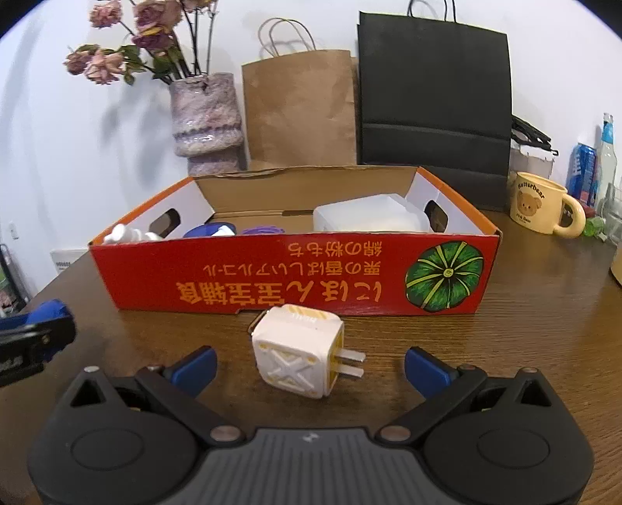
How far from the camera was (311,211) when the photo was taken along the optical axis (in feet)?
1.309

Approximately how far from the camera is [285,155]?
475mm

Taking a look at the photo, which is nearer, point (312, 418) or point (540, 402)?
point (540, 402)

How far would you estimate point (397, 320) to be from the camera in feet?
0.678

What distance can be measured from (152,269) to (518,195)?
488mm

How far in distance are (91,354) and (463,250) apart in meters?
0.295

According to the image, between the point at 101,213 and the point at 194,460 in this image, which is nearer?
the point at 194,460

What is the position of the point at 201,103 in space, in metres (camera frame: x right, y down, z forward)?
(-0.185, -0.295, 0.389)

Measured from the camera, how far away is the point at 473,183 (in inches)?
15.69

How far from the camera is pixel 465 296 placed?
0.193 metres

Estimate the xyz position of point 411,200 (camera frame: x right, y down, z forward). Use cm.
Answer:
(13.1, -10.6, 35.3)

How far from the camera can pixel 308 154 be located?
0.460 meters

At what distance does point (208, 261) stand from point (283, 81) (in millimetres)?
400

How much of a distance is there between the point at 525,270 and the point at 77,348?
1.480 ft

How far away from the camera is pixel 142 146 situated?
0.562 meters

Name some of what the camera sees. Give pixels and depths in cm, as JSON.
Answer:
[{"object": "yellow bear mug", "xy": [544, 204], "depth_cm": 31.5}, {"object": "table", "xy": [525, 330], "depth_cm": 18.3}, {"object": "box", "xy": [272, 280], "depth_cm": 19.6}]

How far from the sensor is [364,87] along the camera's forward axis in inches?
14.12

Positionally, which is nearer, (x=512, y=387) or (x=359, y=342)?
(x=512, y=387)
